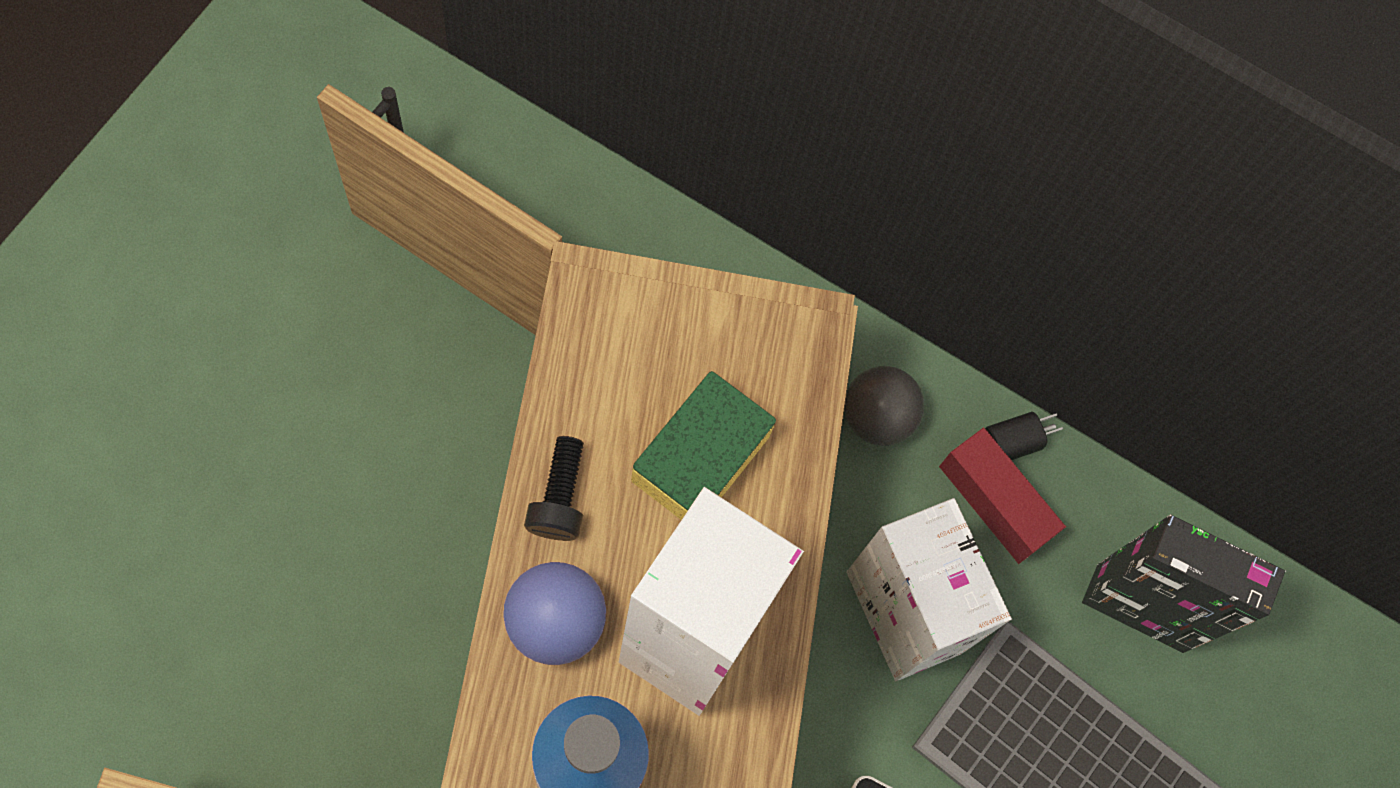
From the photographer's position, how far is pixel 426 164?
1167 millimetres

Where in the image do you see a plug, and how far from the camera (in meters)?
[1022,434], 1.325 meters

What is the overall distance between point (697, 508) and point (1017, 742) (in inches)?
20.24

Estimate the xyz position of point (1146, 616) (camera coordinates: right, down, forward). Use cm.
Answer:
(35.7, 17.8, 126.9)

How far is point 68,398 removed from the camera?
130.2cm

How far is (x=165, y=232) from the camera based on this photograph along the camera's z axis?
1.354 meters

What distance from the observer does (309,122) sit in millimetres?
1398

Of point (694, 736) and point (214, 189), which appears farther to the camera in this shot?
point (214, 189)

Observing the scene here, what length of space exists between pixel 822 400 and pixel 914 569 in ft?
0.463

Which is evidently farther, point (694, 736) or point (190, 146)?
point (190, 146)

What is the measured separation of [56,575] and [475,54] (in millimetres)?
969

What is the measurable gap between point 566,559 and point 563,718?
0.659 ft

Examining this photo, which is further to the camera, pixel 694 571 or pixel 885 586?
pixel 885 586

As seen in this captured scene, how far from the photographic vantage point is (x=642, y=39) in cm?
173.4

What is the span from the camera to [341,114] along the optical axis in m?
1.177

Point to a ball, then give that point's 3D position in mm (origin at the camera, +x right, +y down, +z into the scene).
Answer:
(554, 613), at (-92, 139, 1003)

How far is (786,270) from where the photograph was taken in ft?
4.555

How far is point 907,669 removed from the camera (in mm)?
1231

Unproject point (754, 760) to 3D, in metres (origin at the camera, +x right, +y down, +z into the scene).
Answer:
(0.036, 0.242, 1.049)
